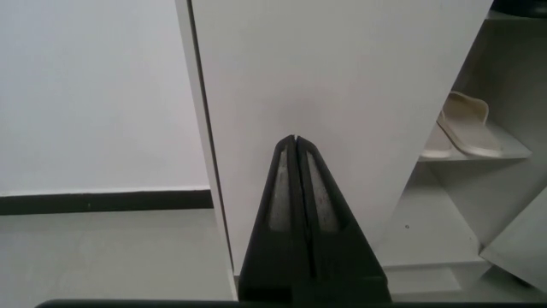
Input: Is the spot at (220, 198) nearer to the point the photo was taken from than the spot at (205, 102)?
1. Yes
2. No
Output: 2
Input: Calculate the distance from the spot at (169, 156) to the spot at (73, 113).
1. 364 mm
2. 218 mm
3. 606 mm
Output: 2
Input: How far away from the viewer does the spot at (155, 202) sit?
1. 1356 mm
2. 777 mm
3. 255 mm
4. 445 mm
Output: 2
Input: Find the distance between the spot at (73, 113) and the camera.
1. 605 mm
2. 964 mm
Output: 1
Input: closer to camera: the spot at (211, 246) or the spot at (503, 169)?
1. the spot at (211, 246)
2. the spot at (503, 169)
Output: 2
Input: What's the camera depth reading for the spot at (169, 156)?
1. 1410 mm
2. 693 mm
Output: 2
